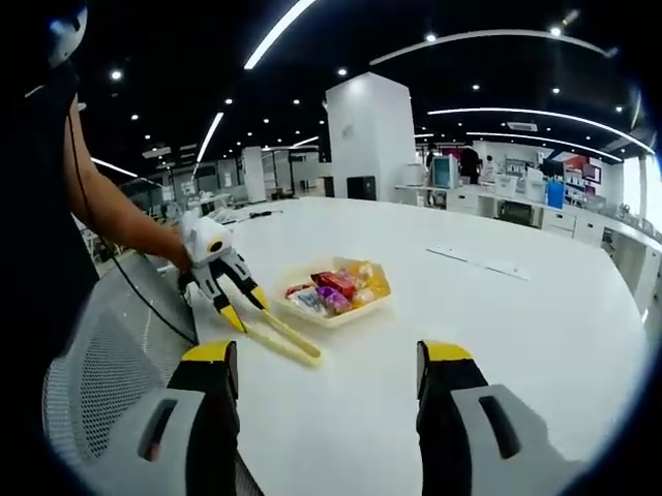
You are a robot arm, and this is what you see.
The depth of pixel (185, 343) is 28.3 centimeters.
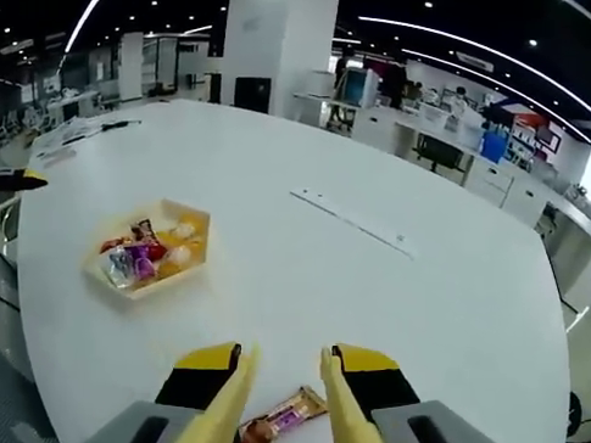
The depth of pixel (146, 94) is 529.6 centimeters.
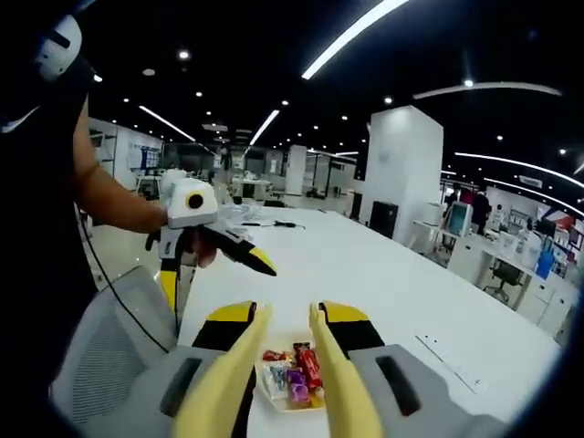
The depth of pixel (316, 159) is 583.5 centimeters.
